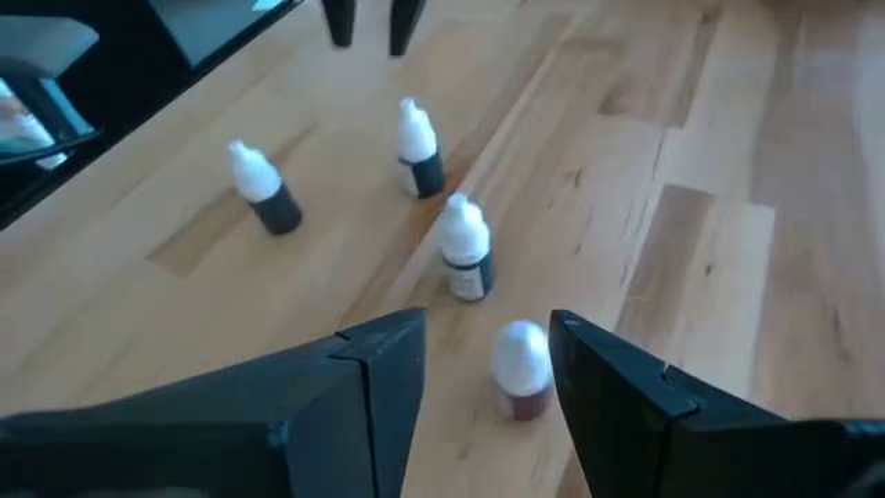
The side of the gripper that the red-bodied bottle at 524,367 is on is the right.
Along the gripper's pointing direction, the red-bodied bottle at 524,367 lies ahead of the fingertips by 13 mm.
